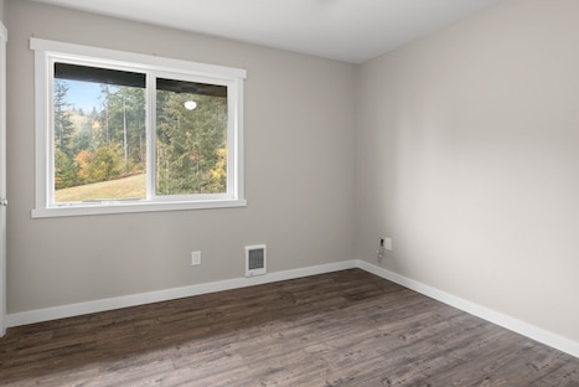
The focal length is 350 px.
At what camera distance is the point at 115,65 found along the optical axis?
3077 millimetres

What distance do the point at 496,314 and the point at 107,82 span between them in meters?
3.79

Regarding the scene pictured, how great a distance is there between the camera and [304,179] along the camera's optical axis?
3.90 meters

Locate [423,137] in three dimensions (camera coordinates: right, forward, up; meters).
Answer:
(1.32, 3.30, 0.55)

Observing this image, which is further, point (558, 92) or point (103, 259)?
point (103, 259)

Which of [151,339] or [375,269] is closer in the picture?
[151,339]

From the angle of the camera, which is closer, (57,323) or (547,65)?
(547,65)

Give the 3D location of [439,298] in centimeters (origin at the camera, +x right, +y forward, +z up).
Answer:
(141, 316, -98)

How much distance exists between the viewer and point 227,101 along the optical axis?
3.57m

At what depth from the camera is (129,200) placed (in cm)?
321

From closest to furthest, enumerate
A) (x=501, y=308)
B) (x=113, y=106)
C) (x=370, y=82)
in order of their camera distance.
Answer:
(x=501, y=308) < (x=113, y=106) < (x=370, y=82)

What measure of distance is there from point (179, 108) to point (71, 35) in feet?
3.19

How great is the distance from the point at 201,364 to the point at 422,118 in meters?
2.80

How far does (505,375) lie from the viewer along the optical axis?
2000mm

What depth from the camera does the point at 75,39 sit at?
2.87 metres

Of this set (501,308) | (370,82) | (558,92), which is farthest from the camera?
(370,82)

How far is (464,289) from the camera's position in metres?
2.94

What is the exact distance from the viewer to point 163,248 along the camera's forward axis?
326 centimetres

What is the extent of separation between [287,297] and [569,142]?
8.43ft

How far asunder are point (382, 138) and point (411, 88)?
625 millimetres

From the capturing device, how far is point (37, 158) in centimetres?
279

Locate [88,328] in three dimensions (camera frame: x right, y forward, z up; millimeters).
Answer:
(-1513, 2742, -1019)

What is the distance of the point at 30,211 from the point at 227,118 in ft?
5.95
